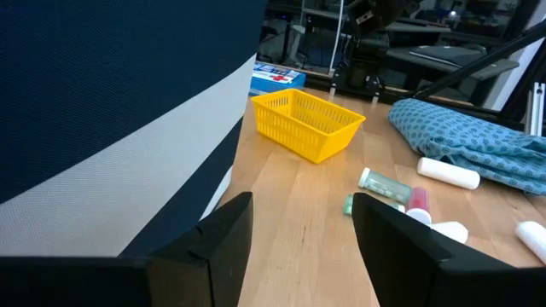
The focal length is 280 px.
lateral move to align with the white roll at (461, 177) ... right: 10.7 inches
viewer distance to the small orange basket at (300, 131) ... 16.4 inches
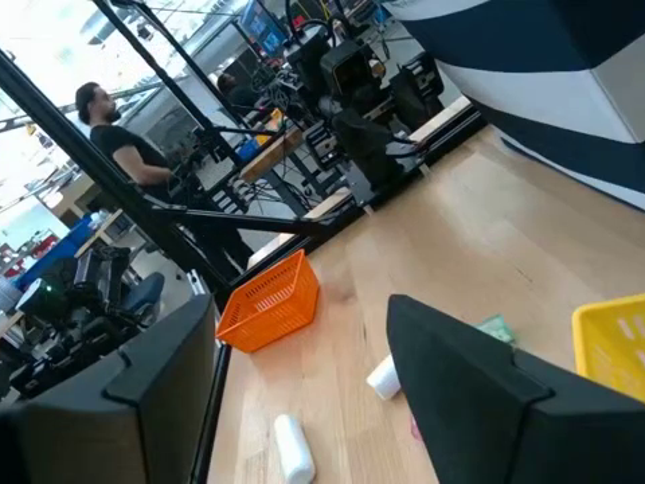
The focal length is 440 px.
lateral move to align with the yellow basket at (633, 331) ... right: 7.9 inches
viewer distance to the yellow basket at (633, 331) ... 9.8 inches
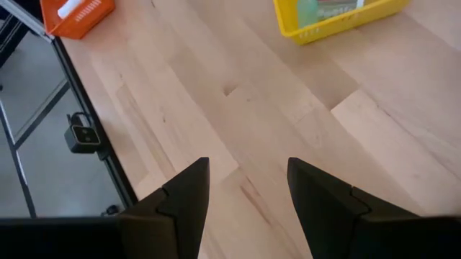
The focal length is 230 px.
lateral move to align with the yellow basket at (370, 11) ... right: 5.8 inches
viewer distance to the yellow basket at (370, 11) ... 10.2 inches
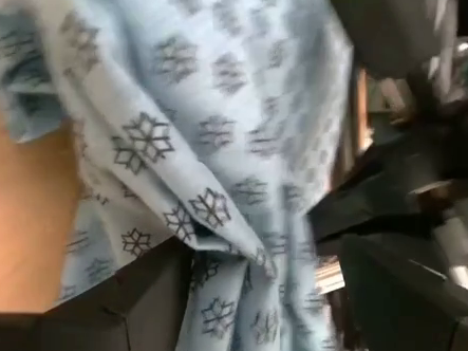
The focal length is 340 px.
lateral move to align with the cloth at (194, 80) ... left: 0.8 inches
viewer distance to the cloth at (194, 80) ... 3.7 inches
